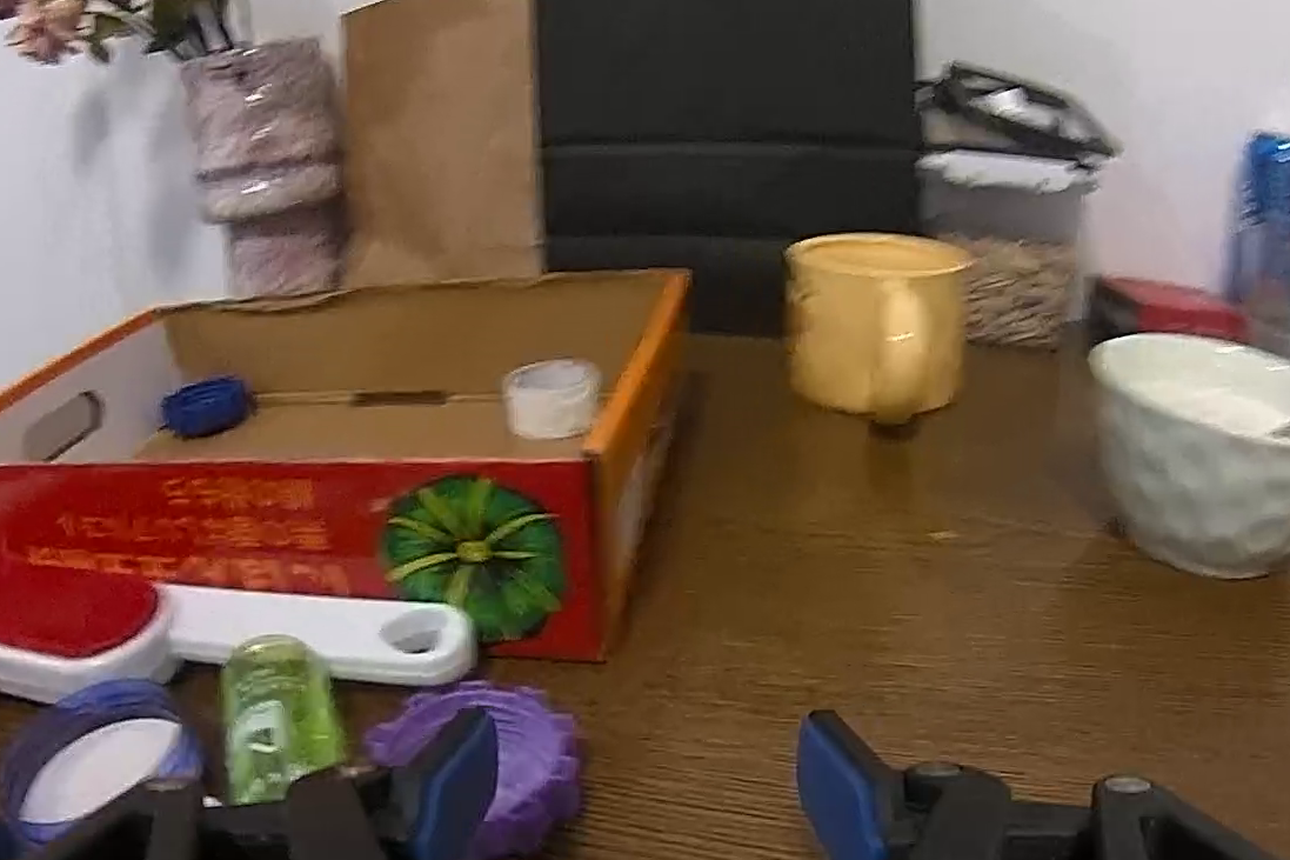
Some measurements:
**Question:** Would a student be correct in claiming the camera is closer to the cream mug than to the purple toothed lid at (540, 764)? Answer in JSON.
**Answer:** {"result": "no"}

**Question:** Compared with the left side of the image, does the right side show less or more of the cream mug? Answer in JSON.
**Answer:** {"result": "more"}

**Question:** If a printed copy of the photo were rotated by 180 degrees twice, where would the cream mug be, right or left? Answer in JSON.
**Answer:** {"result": "right"}

**Question:** Would the box at (376, 472) mostly fit inside a crop of the image's left half? Answer in JSON.
**Answer:** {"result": "yes"}

**Question:** If a printer prints this photo starting from its top edge, which of the purple toothed lid or the cream mug gets printed first? Answer in JSON.
**Answer:** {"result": "the cream mug"}

**Question:** A shout from the camera bounces off each object. Which of the purple toothed lid or the cream mug sends its echo back quicker? Answer in JSON.
**Answer:** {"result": "the purple toothed lid"}

